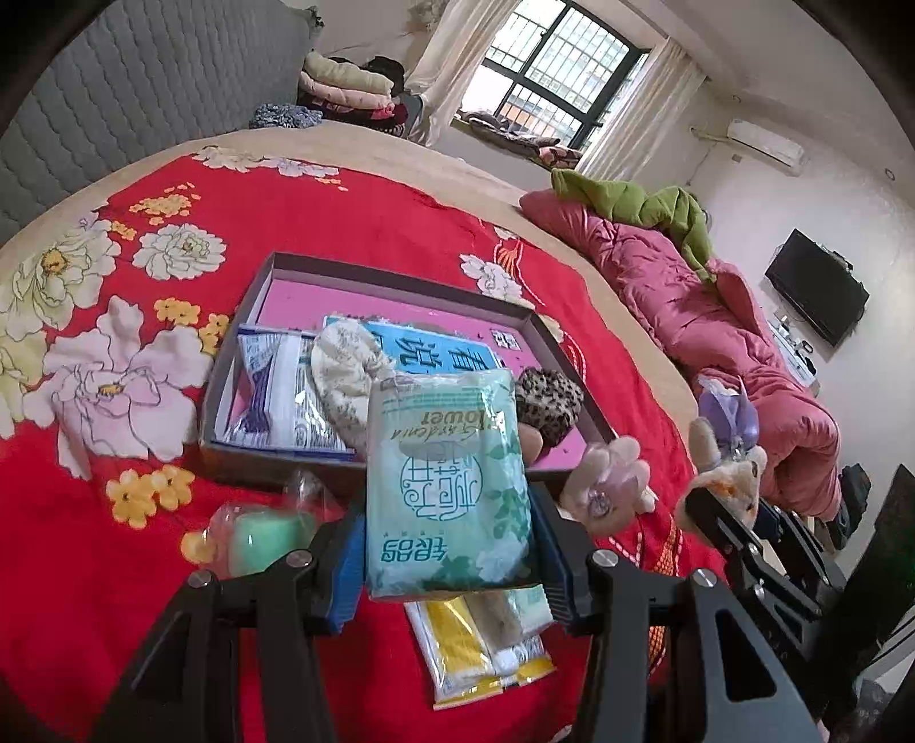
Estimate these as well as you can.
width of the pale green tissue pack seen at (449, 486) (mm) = 48
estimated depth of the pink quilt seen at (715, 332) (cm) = 66
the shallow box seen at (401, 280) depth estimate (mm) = 337
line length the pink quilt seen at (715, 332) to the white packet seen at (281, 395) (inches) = 35
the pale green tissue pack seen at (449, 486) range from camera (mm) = 100
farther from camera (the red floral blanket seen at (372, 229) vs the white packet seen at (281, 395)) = red floral blanket
